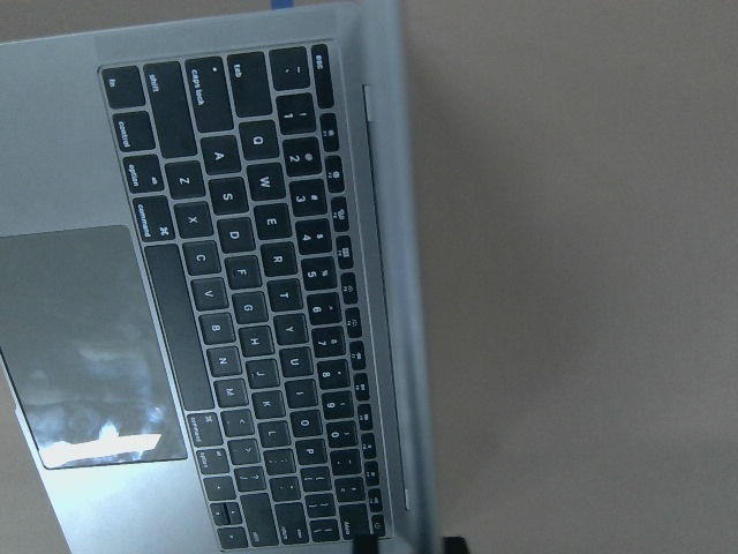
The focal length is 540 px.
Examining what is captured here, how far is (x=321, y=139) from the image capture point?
23.2 cm

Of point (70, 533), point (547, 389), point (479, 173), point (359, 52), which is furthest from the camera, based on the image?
point (70, 533)

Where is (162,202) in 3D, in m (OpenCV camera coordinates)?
(-0.096, -0.035, 0.247)

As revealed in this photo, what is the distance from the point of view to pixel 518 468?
0.293 m

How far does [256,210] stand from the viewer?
245 millimetres

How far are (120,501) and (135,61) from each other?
23.3 centimetres

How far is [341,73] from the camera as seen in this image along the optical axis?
22.3cm

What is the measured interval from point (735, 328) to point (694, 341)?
18mm

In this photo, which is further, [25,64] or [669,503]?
[669,503]

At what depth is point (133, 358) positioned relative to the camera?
27.4 centimetres

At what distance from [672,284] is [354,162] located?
0.518 ft

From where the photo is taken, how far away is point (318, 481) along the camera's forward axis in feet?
0.963

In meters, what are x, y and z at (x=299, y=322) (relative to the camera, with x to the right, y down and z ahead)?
(-0.034, 0.021, 0.262)

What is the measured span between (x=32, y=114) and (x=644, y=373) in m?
0.312

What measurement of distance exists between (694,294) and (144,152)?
10.28 inches

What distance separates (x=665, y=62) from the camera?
21.8 centimetres

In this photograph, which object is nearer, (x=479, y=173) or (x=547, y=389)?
(x=479, y=173)

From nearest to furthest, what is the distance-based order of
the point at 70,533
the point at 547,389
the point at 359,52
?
the point at 359,52
the point at 547,389
the point at 70,533

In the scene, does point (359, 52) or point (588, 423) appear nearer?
point (359, 52)

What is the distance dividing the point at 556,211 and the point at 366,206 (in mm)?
87

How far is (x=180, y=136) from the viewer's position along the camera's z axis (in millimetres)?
237

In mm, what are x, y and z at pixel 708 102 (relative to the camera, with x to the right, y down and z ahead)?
(141, -74, 221)

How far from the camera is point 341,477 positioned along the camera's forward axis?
292mm
